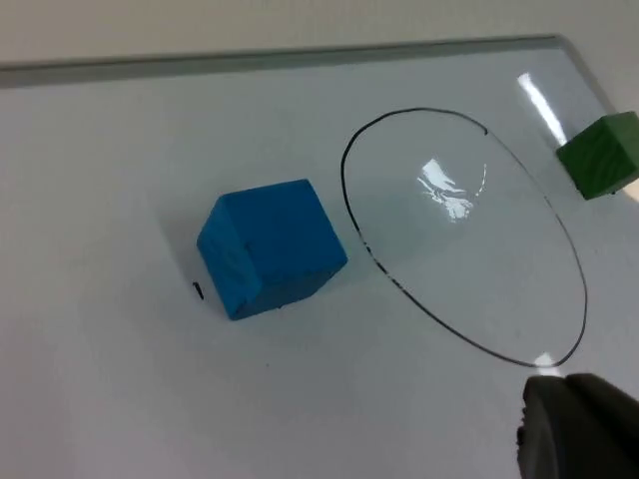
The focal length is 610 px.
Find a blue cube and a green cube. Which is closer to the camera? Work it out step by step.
Blue cube: pixel (272, 244), depth ≈ 28.1 cm
Green cube: pixel (602, 152), depth ≈ 48.1 cm
Compare the depths: 28.1 < 48.1
Answer: blue cube
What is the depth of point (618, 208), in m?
0.51
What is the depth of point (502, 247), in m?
0.43
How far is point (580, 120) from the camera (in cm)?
54.9
